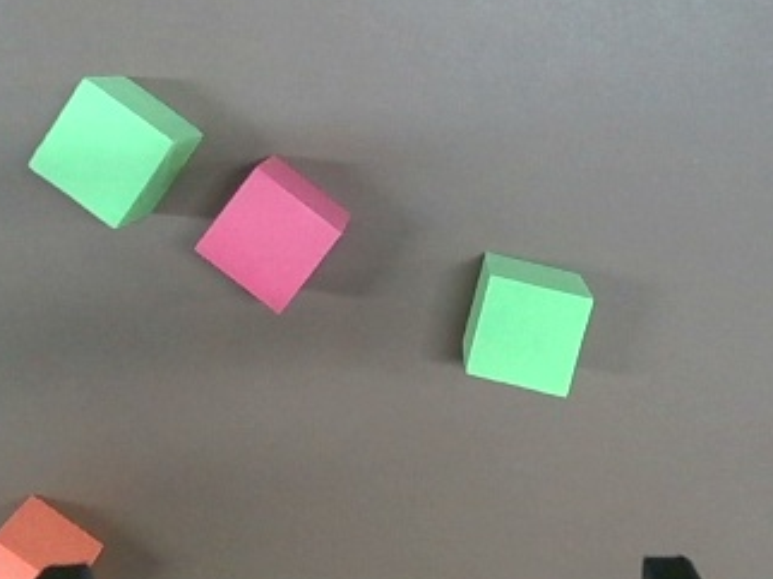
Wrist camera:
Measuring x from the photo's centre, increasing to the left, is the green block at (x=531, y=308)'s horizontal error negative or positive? Negative
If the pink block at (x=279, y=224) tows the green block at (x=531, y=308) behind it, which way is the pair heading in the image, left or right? Left
